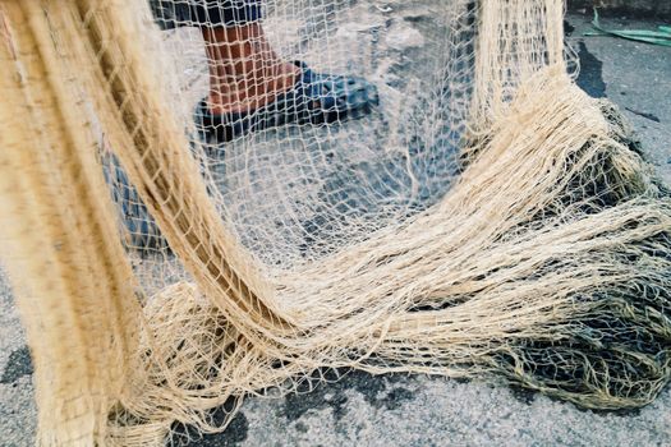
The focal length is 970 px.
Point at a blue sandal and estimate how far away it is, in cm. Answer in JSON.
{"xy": [294, 106], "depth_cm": 140.4}
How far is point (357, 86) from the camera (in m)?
1.485
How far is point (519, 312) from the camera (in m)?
1.164
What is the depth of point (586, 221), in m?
1.271
